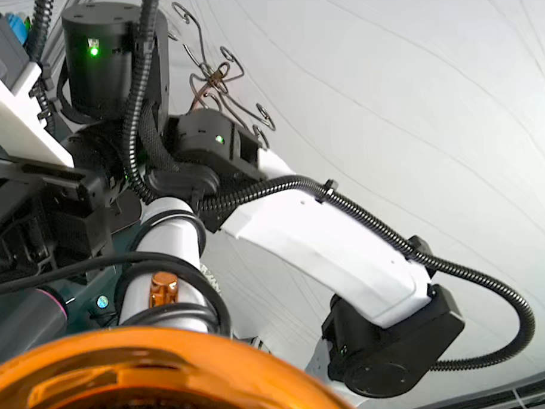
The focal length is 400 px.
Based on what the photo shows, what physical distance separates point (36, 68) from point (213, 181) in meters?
0.13

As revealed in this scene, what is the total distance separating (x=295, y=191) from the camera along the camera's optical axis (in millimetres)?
319

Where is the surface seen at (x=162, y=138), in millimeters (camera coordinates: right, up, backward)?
(-79, 45, -285)

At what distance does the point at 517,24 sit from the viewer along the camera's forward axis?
26.78 inches

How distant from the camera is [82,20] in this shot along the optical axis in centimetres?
22.8

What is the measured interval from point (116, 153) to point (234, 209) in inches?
3.68

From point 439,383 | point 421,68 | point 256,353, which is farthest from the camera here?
point 439,383

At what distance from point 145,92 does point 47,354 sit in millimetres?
226

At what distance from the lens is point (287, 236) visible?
1.076ft

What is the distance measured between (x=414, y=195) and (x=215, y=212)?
536 millimetres

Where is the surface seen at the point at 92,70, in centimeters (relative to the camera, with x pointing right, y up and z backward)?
(-11.1, 7.9, -23.8)

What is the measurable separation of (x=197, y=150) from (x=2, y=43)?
141 millimetres

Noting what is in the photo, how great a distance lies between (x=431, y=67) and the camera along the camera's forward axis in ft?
2.32

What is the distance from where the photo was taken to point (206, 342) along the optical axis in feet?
0.24

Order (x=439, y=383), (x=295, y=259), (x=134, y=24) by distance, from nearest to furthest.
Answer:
(x=134, y=24), (x=295, y=259), (x=439, y=383)

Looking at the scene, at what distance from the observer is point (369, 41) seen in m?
0.71

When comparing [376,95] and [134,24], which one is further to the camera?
[376,95]

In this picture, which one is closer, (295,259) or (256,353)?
(256,353)

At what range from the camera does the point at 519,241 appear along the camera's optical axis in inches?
29.89

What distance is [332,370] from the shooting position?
1.387 ft

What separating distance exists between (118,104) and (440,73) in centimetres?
56.9

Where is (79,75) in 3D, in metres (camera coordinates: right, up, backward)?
(-0.121, 0.078, -0.240)

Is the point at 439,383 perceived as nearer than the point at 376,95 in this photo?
No
